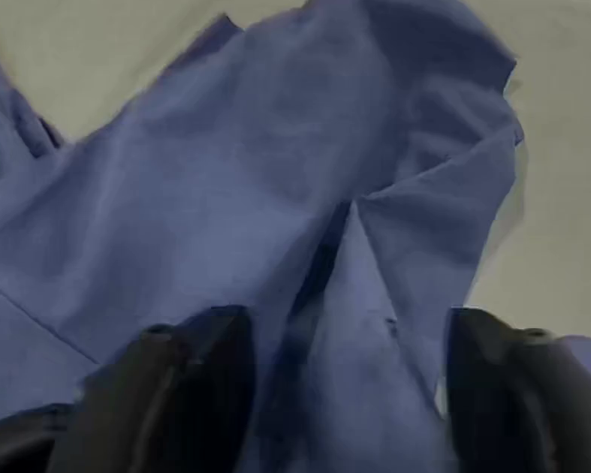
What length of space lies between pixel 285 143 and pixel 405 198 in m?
0.04

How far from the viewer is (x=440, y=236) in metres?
0.14

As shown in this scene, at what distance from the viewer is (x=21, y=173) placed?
0.467ft

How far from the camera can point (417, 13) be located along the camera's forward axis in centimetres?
14.5

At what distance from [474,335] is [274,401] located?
0.194 ft

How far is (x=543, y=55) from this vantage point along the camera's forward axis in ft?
0.60

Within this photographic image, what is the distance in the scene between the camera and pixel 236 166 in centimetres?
14.0

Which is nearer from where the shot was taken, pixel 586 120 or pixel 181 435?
pixel 181 435

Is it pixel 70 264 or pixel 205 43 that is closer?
pixel 70 264

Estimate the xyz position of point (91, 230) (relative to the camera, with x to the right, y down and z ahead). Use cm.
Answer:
(-6.8, 0.1, 13.6)

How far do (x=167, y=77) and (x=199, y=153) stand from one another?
41mm

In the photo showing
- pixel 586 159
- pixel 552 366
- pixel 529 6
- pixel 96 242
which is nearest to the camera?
pixel 552 366

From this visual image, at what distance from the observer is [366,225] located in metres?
0.13

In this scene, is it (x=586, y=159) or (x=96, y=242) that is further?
(x=586, y=159)

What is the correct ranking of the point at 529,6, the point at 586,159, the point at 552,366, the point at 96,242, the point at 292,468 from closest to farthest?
1. the point at 552,366
2. the point at 292,468
3. the point at 96,242
4. the point at 586,159
5. the point at 529,6

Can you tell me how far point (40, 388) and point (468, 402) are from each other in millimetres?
125

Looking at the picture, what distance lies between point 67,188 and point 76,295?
0.125 ft

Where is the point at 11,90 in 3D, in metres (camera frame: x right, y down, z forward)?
(-0.127, -0.054, 0.156)

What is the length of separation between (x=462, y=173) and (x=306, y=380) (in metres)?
0.08

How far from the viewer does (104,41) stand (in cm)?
17.0

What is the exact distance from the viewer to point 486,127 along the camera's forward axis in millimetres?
152

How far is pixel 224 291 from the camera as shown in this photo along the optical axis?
123 millimetres

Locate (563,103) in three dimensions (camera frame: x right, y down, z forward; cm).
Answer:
(13.0, -5.9, 17.2)
